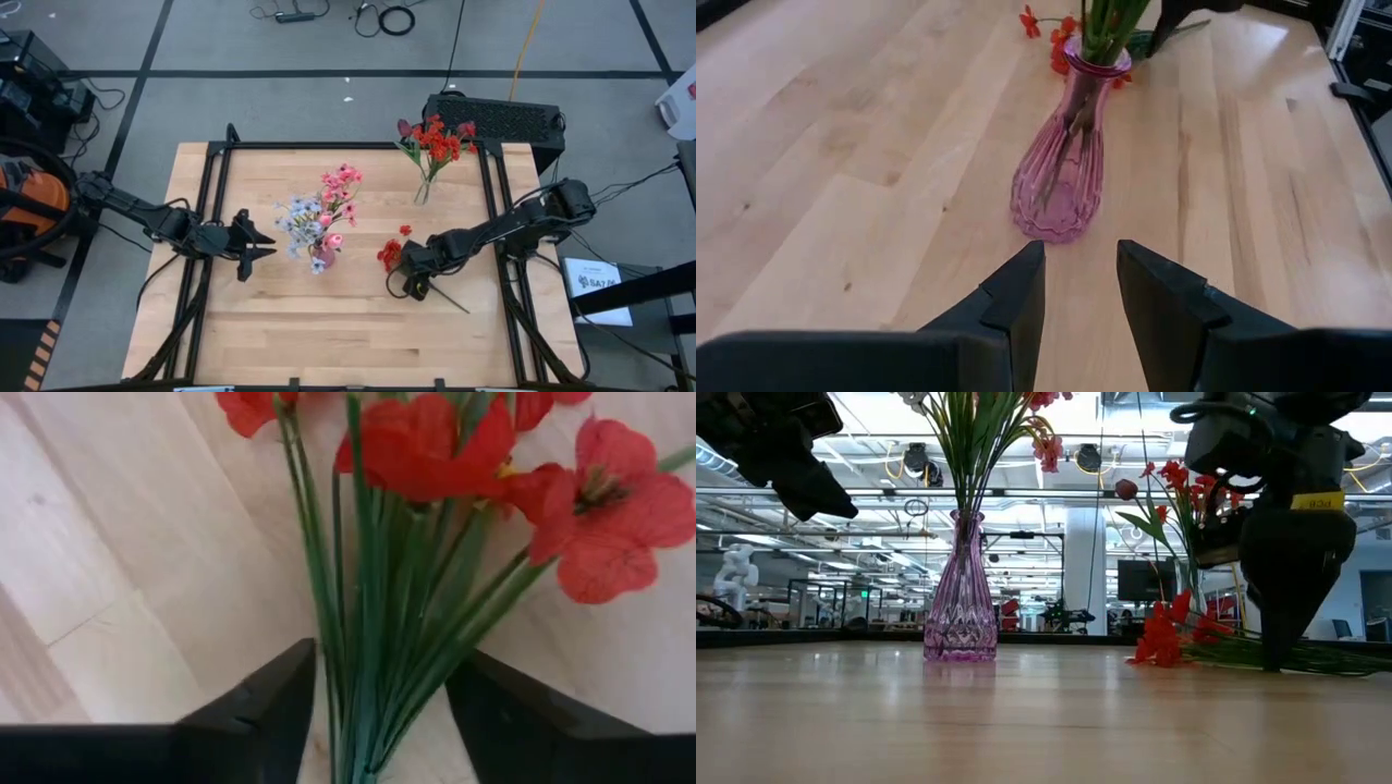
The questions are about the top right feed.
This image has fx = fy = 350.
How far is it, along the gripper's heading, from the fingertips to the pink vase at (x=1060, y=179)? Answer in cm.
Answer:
12.7 cm.
